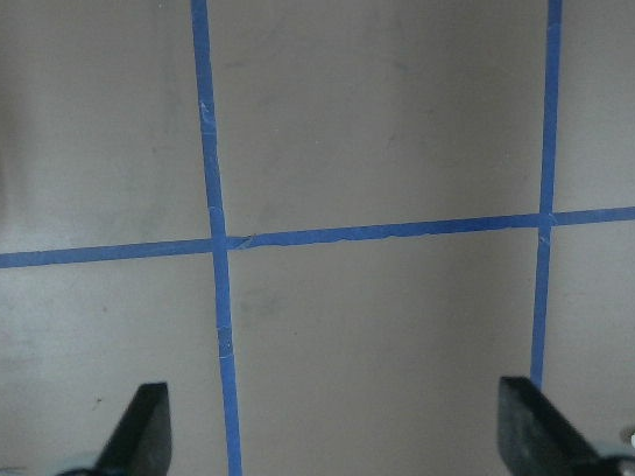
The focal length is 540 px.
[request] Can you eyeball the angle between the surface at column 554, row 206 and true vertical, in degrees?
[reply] 90°
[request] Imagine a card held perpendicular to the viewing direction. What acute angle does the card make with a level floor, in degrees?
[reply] 18°
